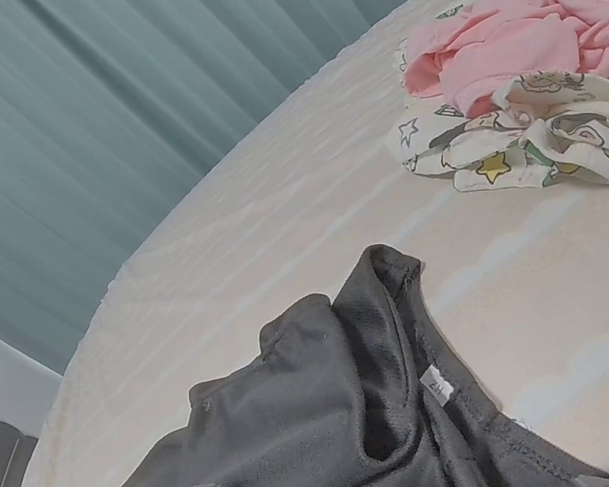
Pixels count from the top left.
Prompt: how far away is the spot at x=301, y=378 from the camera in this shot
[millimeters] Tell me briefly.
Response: Relative to the camera, the spot at x=301, y=378 sits at a depth of 186 mm.

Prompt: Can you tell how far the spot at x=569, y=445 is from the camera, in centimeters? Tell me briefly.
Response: The spot at x=569, y=445 sits 9.6 cm from the camera.

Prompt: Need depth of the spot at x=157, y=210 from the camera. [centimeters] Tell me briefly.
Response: From where the picture was taken, the spot at x=157, y=210 is about 172.1 cm away.

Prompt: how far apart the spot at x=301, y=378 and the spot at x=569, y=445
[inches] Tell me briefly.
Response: The distance of the spot at x=301, y=378 from the spot at x=569, y=445 is about 5.1 in.

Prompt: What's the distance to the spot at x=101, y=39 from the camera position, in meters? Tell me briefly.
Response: Looking through the camera, the spot at x=101, y=39 is about 1.353 m away.

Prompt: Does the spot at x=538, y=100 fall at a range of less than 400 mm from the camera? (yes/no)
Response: yes

